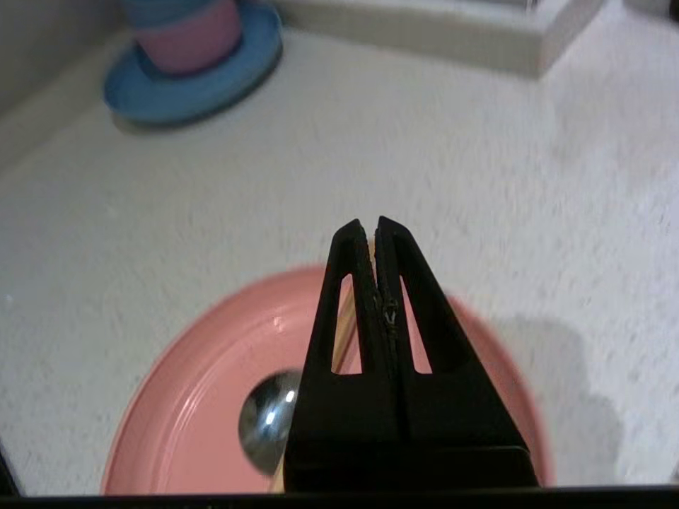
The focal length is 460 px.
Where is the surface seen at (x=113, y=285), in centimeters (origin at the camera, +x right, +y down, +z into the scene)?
(-16.4, 2.2, 33.0)

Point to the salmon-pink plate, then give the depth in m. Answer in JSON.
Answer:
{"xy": [196, 416], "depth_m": 0.245}

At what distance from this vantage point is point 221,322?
0.258 metres

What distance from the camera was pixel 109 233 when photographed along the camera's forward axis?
1.202ft

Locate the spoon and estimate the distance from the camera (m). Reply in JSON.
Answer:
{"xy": [267, 421], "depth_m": 0.231}

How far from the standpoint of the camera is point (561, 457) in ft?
0.628

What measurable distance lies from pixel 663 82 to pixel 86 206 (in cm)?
44.7

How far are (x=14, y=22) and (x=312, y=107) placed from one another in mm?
361

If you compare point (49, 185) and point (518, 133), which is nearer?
point (518, 133)

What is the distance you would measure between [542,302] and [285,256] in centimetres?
15.6

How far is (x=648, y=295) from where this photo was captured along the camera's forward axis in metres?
0.222

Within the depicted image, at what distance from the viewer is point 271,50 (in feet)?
1.424

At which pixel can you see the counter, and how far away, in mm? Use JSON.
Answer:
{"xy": [444, 162], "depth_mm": 309}

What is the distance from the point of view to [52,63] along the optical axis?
0.525 m

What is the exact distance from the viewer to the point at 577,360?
0.212m

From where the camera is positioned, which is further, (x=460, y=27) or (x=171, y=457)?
(x=460, y=27)

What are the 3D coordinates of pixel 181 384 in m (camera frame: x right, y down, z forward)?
(-0.086, 0.071, 0.248)

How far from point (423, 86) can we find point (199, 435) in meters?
0.293

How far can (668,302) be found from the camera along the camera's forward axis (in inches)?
8.57

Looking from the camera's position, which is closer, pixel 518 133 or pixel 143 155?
pixel 518 133
